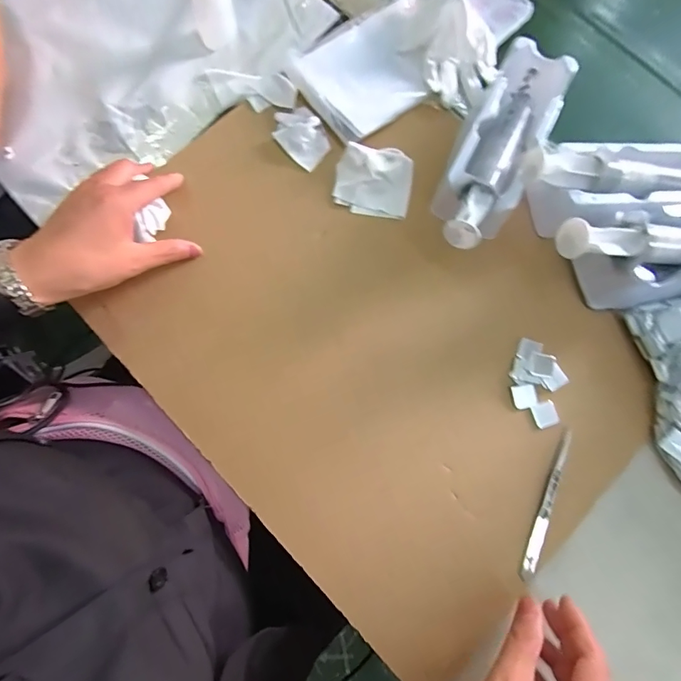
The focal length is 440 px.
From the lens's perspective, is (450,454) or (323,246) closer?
(450,454)

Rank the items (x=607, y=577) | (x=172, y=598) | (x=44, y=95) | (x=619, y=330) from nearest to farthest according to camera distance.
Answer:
(x=172, y=598) < (x=607, y=577) < (x=619, y=330) < (x=44, y=95)

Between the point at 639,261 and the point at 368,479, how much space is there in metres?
0.292

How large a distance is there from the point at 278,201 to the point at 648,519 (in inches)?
17.53

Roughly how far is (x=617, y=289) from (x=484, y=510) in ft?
0.734

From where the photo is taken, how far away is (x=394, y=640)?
0.346 metres

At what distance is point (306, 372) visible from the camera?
0.425 meters

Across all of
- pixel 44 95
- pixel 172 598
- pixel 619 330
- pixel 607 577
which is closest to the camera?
pixel 172 598

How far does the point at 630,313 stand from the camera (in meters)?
0.406

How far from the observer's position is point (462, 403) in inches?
15.84

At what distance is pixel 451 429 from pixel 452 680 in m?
0.192

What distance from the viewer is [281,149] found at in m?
0.446

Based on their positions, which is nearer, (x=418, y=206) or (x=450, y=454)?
(x=450, y=454)

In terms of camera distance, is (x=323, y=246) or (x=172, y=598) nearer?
(x=172, y=598)

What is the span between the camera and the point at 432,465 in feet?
1.276

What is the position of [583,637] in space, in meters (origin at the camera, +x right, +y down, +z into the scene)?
(0.165, 0.201, 0.297)

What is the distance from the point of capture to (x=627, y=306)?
40.6 cm

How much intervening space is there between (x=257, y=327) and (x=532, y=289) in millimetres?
266

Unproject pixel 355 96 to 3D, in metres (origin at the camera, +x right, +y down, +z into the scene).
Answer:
(0.015, -0.247, 0.444)

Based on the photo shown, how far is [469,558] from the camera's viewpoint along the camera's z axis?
0.359 metres

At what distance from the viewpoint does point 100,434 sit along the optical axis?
0.394 metres

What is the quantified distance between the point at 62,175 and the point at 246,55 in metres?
0.235

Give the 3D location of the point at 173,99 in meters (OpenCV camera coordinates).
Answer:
(-0.176, -0.254, 0.463)
